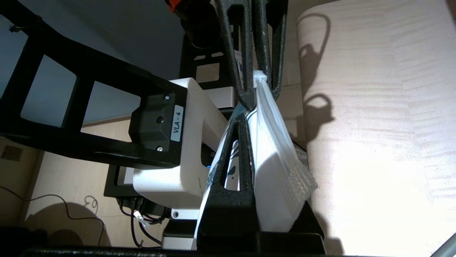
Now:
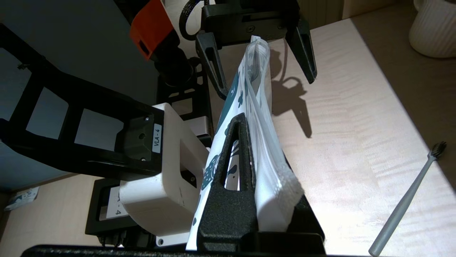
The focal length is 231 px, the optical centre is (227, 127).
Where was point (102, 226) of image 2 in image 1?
[120, 191]
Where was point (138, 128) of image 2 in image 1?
[156, 108]
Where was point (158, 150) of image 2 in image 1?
[177, 138]
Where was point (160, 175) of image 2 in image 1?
[178, 168]
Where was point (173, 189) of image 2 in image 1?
[191, 181]
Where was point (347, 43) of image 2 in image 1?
[425, 14]
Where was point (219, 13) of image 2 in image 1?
out of view
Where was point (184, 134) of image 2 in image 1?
[208, 112]
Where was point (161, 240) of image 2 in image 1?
[176, 213]
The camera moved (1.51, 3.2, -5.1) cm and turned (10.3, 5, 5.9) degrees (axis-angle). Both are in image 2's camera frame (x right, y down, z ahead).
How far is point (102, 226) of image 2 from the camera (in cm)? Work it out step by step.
Same point in image 1: (120, 191)
Lens distortion: small
Corrected for the turn = (120, 191) rotated by (-10.3, -5, -5.9) degrees = (95, 256)
Shift in y = 256 - 226 = 30 px
Pixels from centre = 256 - 127 = 129 px
Depth = (focal length * move down - pixels from centre * move ahead) / shift = (231 * 3.2 - 129 * (-5.1)) / 30 = (739.2 - (-657.9)) / 30 = 1397.1 / 30 = 46.6 cm
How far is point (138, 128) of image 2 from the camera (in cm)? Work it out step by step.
Same point in image 1: (156, 108)
Lens distortion: small
Corrected for the turn = (156, 108) rotated by (-10.3, -5, -5.9) degrees = (133, 158)
Shift in y = 158 - 128 = 30 px
Pixels from centre = 158 - 127 = 31 px
Depth = (focal length * move down - pixels from centre * move ahead) / shift = (231 * 3.2 - 31 * (-5.1)) / 30 = (739.2 - (-158.1)) / 30 = 897.3 / 30 = 29.9 cm
